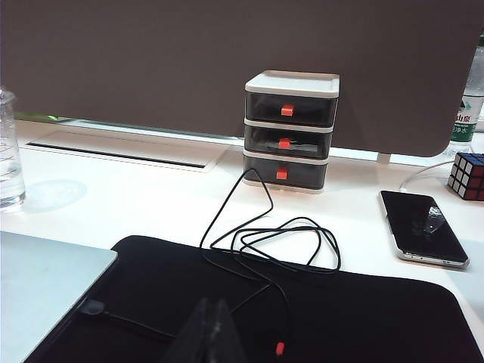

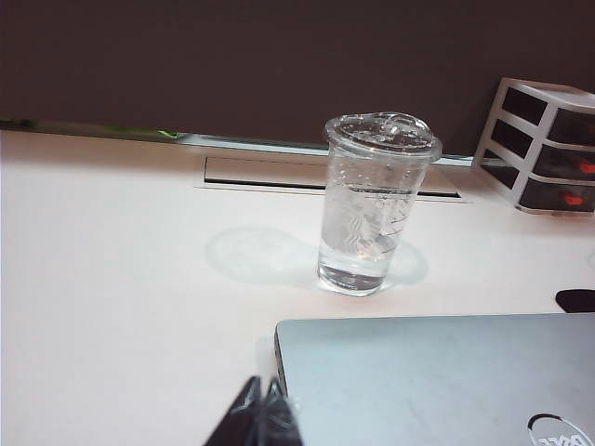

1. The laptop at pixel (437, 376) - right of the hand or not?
Yes
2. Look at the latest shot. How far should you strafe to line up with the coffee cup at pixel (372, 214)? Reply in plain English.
Taken left-right from the claw, the coffee cup at pixel (372, 214) is located 6.1 centimeters right.
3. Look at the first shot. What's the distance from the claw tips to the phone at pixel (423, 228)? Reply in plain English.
The gap from the gripper tips to the phone at pixel (423, 228) is around 40.6 centimeters.
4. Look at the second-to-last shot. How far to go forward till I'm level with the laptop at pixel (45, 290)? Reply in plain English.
Ignoring sideways offset, the laptop at pixel (45, 290) is ahead of the fingertips along the tool axis by 13.9 centimeters.
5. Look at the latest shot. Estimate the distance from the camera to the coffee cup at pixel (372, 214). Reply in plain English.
The distance from the camera to the coffee cup at pixel (372, 214) comes out to 33.9 centimeters.
